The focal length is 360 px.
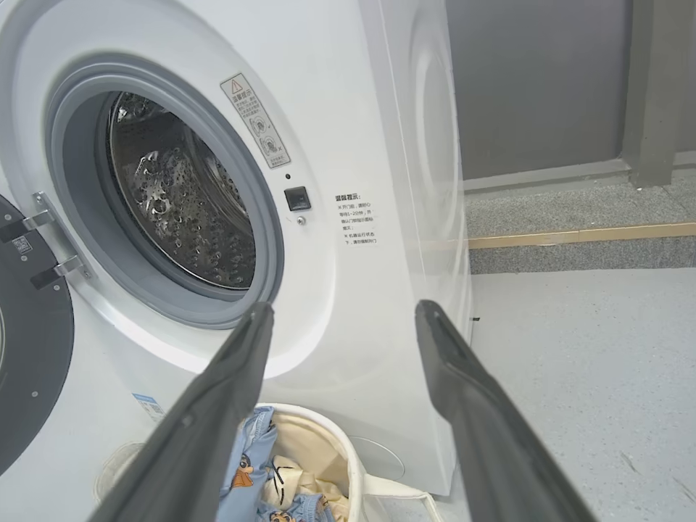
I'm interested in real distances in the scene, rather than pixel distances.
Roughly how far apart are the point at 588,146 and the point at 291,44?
1.161m

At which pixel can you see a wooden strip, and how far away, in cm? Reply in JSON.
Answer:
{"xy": [607, 235], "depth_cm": 86.6}

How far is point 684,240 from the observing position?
815 millimetres

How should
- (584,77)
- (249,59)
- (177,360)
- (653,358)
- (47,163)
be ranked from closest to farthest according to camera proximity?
(249,59), (47,163), (177,360), (653,358), (584,77)

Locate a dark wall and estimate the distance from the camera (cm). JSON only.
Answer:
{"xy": [534, 80], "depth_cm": 103.4}

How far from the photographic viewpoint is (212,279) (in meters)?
0.571

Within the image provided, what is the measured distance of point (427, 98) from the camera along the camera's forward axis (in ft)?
1.365

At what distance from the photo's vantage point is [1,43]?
0.351 m

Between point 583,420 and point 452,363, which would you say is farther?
point 583,420

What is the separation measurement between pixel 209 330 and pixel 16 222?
29.1 centimetres

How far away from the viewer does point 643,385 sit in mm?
609

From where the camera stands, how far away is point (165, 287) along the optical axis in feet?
1.781

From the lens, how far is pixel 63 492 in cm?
69.6

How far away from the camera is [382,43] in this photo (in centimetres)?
26.8

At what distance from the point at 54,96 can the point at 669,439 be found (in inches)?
36.81

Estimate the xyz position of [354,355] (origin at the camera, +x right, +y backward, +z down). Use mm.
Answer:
(6, -404, 107)

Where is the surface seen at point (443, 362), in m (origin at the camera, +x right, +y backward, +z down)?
(0.022, -0.084, 0.024)

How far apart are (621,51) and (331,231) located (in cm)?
113.6
